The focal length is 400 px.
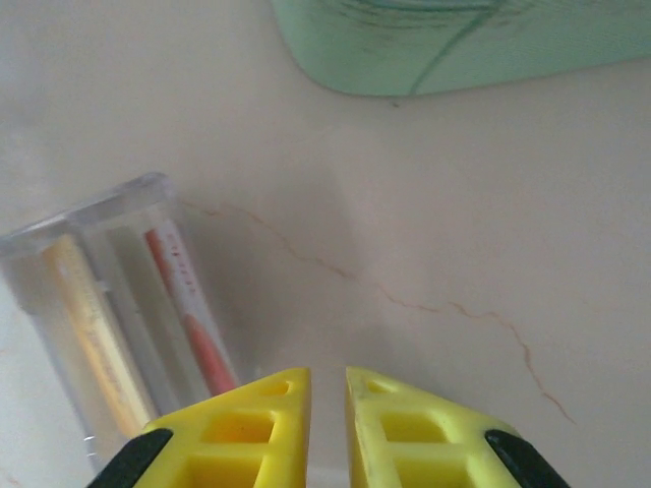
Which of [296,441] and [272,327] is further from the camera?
[272,327]

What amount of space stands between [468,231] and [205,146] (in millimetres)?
122

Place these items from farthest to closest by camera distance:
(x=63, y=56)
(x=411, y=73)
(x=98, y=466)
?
(x=98, y=466) > (x=63, y=56) > (x=411, y=73)

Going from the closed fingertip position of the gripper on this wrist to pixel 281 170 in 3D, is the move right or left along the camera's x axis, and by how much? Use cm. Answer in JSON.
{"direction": "left", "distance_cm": 2.0}

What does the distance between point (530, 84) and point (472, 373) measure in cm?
13.4

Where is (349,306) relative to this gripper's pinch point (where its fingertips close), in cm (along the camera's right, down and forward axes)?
(1.0, -0.5, 8.8)

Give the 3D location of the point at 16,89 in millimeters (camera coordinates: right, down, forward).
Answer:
(-127, -64, 163)

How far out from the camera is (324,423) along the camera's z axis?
18.8 centimetres

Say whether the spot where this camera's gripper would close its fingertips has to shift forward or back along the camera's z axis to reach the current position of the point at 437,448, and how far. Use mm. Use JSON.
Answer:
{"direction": "back", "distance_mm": 35}

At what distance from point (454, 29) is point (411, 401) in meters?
0.094

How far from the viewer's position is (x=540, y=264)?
185 millimetres

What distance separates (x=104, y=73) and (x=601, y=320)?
0.823 ft

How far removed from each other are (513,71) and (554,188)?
60 mm

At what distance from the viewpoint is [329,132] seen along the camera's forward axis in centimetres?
17.2

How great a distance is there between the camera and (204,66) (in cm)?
16.7

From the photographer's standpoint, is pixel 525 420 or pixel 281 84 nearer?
pixel 281 84

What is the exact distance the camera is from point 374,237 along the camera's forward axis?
17.9 centimetres

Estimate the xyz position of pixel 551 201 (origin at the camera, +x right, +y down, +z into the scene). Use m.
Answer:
(0.105, -0.019, 0.182)

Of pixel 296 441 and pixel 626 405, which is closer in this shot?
pixel 296 441

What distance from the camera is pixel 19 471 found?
0.598 feet

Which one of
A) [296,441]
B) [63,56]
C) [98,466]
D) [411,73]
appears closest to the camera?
[296,441]

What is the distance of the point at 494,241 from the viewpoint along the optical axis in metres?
0.182

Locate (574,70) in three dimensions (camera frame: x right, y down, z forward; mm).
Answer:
(110, -76, 174)

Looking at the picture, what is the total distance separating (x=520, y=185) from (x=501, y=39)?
0.268 ft

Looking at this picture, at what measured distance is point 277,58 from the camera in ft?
0.550

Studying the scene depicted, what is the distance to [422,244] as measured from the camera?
181 millimetres

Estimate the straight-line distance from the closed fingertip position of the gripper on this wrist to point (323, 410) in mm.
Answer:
103
